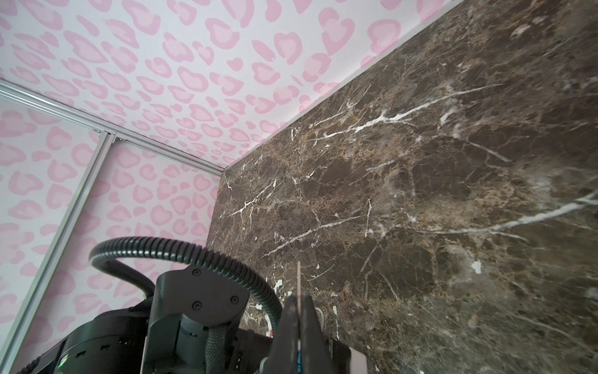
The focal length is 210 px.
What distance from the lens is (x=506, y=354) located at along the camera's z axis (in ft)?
0.59

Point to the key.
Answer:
(299,278)

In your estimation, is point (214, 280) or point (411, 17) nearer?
point (214, 280)

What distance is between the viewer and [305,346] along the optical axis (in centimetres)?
6.4

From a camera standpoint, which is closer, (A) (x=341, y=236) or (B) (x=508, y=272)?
(B) (x=508, y=272)

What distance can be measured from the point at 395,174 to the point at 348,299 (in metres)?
0.18

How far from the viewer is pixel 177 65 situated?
49.9 cm

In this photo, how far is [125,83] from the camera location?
564mm

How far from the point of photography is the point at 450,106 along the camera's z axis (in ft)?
0.90

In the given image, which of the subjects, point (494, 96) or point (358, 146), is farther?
point (358, 146)

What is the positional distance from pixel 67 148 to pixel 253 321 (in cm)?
76.7

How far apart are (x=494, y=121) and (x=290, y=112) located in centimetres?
44.4

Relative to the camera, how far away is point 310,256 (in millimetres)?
382

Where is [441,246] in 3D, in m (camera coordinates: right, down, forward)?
(0.163, 0.062, 0.238)

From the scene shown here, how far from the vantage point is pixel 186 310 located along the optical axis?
146 millimetres

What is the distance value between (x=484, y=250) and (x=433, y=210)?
0.197 feet

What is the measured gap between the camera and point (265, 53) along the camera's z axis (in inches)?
17.62

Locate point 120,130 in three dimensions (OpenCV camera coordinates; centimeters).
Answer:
(-61.9, -18.7, 72.9)
